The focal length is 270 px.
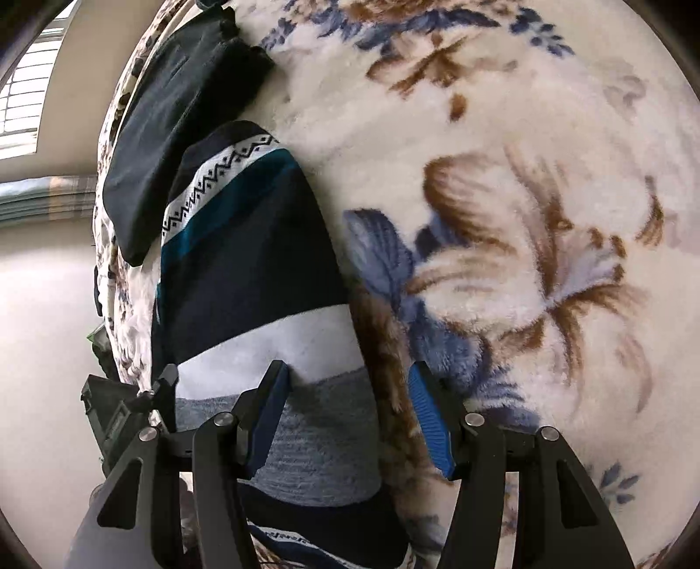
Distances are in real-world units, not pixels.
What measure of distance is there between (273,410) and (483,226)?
119 millimetres

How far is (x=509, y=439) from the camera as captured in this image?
6.8cm

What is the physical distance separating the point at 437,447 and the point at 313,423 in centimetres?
6.8

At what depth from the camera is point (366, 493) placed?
4.93 inches

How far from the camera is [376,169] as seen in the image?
0.130m

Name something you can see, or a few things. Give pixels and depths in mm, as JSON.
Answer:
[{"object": "striped sweater", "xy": [250, 272], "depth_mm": 134}, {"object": "fleecy floral blanket", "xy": [525, 219], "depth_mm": 96}]

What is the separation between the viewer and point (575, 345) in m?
0.089

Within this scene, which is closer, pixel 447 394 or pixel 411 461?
pixel 447 394

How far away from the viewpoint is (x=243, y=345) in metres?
0.138

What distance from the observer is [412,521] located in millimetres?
145

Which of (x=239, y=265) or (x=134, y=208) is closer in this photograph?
(x=239, y=265)

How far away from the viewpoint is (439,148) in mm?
111

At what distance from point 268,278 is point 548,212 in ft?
0.448

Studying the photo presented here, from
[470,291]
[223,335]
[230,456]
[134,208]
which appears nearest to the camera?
[230,456]

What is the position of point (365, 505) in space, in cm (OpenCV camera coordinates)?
(1.0, 11.8, 12.4)

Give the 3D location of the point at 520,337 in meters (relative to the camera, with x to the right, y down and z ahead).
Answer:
(0.079, 0.016, 0.105)

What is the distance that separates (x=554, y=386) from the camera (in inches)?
3.78

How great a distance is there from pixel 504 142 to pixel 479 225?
4.4cm
